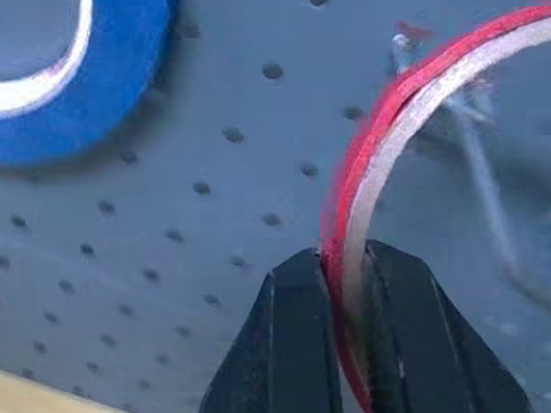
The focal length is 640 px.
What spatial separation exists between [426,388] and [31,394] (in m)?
0.269

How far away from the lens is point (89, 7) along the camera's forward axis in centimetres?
15.4

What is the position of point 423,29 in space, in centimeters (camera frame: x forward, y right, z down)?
(15.5, 3.6, -4.3)

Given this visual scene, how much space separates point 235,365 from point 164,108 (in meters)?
0.117

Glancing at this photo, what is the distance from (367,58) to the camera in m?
0.162

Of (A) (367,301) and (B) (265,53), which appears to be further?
(B) (265,53)

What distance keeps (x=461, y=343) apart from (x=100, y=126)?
130mm

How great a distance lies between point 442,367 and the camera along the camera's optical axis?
0.070 m

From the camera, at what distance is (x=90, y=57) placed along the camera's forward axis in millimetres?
163

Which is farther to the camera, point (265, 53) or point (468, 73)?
point (265, 53)

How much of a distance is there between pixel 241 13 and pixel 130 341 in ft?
0.518

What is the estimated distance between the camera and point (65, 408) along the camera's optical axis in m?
0.297

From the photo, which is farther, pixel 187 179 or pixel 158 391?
pixel 158 391

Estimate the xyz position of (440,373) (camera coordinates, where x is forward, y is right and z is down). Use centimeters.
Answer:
(7.0, 1.8, 1.9)

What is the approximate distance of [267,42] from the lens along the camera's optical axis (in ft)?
0.532

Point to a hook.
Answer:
(487, 188)

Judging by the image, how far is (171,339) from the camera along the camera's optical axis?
0.853 ft

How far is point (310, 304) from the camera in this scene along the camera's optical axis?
7.9cm
